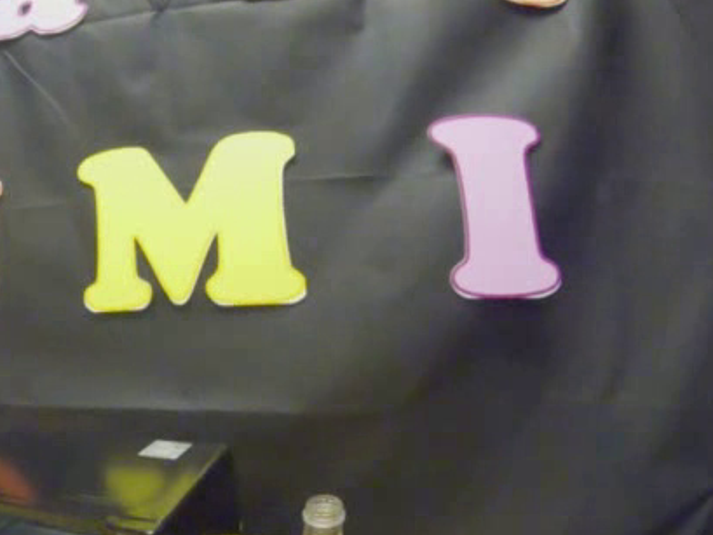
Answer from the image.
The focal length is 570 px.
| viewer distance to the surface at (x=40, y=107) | 84.7 centimeters |
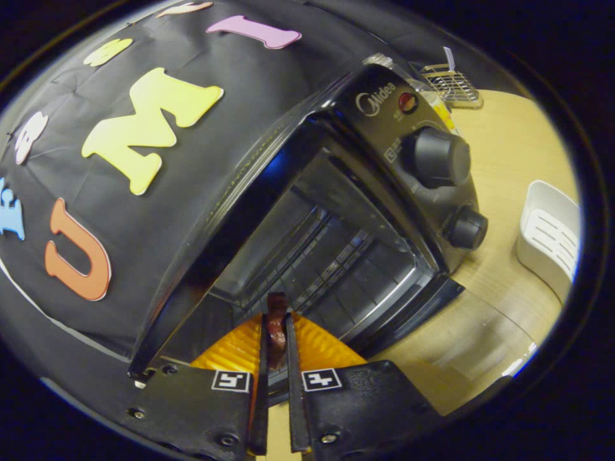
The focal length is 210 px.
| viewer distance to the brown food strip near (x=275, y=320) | 11.7 centimeters |
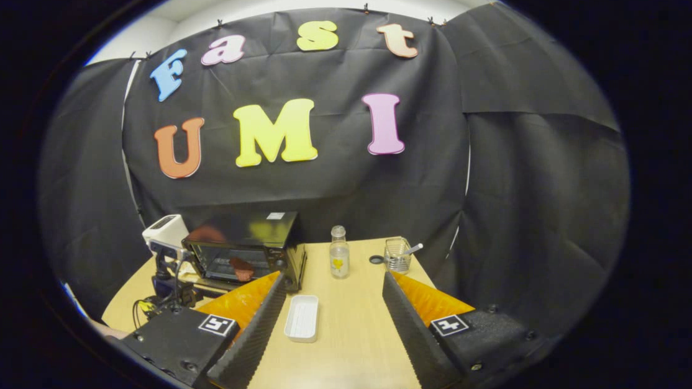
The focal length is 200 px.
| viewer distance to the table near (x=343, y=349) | 30.4 centimeters |
